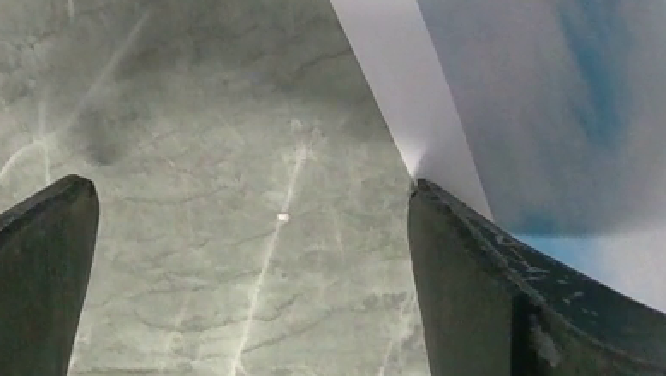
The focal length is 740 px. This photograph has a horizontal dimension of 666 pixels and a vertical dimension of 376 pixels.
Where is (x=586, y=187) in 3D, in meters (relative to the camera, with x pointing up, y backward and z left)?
(0.001, -0.146, -0.048)

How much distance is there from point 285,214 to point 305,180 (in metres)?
0.011

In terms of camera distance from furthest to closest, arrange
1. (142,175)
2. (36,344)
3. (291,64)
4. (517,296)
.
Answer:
(142,175)
(291,64)
(36,344)
(517,296)

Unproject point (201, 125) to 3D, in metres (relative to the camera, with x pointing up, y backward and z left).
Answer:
(0.013, -0.148, 0.027)

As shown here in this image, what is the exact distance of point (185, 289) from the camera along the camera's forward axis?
0.181 metres

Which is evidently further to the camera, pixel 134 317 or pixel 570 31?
pixel 134 317

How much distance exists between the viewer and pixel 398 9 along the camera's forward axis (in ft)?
0.415

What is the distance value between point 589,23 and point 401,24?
3.1 cm

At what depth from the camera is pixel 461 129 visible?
0.142 meters

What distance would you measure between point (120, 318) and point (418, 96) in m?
0.102

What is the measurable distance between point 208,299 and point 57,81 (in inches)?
2.63

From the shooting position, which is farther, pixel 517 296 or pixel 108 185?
pixel 108 185

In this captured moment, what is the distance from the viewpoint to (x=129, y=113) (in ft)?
0.482

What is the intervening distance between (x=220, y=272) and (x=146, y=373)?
0.050 m

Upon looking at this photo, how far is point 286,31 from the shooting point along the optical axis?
5.17 inches

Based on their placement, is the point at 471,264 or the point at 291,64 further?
the point at 291,64

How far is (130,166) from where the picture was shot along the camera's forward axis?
0.156 m

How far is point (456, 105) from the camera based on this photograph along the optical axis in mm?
138

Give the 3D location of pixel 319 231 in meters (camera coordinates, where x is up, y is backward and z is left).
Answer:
(-0.009, -0.164, 0.003)

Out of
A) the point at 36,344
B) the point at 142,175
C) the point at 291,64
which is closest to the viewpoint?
the point at 36,344

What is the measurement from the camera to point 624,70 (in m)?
0.130

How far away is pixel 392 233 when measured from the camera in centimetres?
16.2

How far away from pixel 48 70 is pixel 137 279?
0.196 ft
